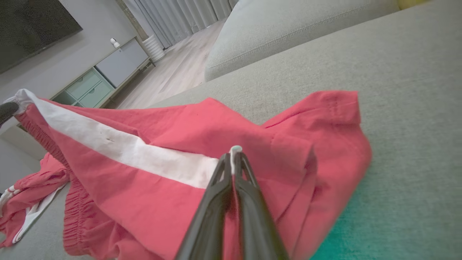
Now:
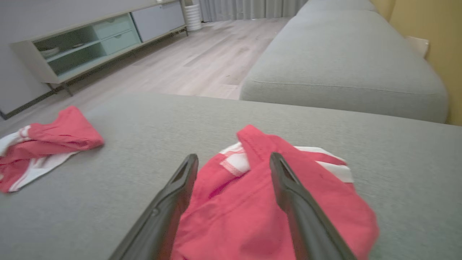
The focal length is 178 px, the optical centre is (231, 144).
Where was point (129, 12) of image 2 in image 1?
[93, 66]
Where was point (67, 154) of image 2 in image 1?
[55, 191]
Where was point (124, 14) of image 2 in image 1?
[90, 69]
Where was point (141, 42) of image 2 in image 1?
[115, 88]
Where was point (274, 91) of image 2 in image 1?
[231, 67]
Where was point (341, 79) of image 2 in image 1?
[285, 28]
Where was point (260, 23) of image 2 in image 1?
[215, 27]
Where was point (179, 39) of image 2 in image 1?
[148, 72]
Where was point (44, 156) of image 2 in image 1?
[37, 202]
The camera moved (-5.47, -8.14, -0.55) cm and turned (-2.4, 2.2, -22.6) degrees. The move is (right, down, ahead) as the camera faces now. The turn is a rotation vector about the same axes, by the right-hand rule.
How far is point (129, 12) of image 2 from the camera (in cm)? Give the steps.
Match in image 1: (93, 66)
Lens distortion: small
Without the rotation = (93, 66) rotated by (2.4, -2.2, 22.6) degrees = (123, 3)
Shift in y = 3 − 12 = -9 px, too small to triangulate
Depth by eye ≈ 191.6 cm
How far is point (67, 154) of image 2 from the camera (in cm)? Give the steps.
Match in image 1: (55, 191)
Lens distortion: too large to triangulate
Depth by eye ≈ 32.4 cm
